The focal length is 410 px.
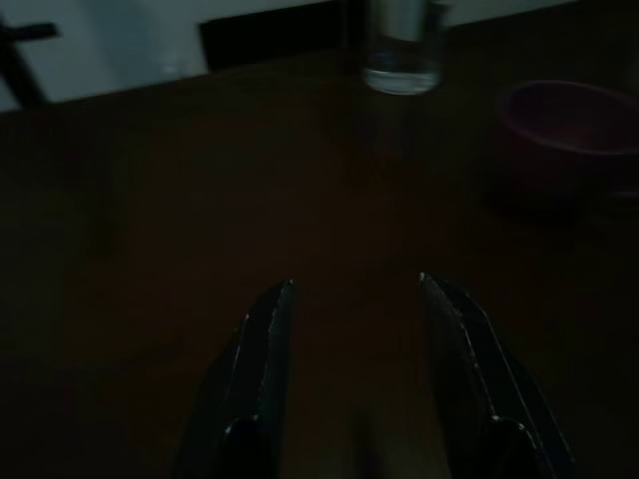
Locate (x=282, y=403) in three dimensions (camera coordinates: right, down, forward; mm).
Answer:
(-8, 31, 77)

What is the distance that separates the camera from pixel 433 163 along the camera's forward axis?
1.040 ft

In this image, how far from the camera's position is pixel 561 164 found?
0.23 meters

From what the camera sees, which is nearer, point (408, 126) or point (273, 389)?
point (273, 389)

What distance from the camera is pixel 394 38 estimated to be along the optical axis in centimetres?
37.2

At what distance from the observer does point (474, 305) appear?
0.09m

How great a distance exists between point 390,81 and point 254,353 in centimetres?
38.0

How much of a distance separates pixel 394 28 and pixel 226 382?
1.231 feet

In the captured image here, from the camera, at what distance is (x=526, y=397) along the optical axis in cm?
7.1

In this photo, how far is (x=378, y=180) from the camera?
1.004 ft

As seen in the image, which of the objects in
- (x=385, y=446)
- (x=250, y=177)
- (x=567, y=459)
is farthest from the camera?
(x=250, y=177)

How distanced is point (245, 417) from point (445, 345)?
4.4 centimetres

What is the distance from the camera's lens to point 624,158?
0.734ft

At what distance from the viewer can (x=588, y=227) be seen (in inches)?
10.20

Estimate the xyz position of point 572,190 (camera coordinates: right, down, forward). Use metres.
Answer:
(0.152, -0.030, 0.246)

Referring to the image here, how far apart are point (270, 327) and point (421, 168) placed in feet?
0.85

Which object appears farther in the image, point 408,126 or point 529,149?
point 408,126

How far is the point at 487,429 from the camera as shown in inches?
2.61

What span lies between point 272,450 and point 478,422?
35 mm

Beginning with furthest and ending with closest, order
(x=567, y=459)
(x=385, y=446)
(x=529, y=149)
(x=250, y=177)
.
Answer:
(x=250, y=177) > (x=529, y=149) > (x=385, y=446) > (x=567, y=459)

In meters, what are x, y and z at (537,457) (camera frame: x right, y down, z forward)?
(0.034, 0.035, 0.064)

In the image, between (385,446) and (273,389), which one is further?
(385,446)

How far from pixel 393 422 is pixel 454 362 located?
0.387 feet
